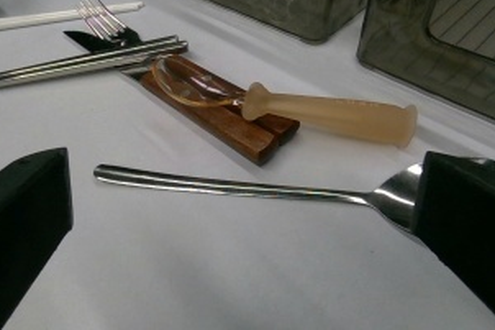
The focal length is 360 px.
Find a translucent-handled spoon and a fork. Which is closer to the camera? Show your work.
Translucent-handled spoon: pixel (379, 122), depth ≈ 16.4 cm
Fork: pixel (108, 30), depth ≈ 27.6 cm
Depths: 16.4 < 27.6
Answer: translucent-handled spoon
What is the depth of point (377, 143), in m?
0.17
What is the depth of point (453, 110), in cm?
18.1
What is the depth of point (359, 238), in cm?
14.4
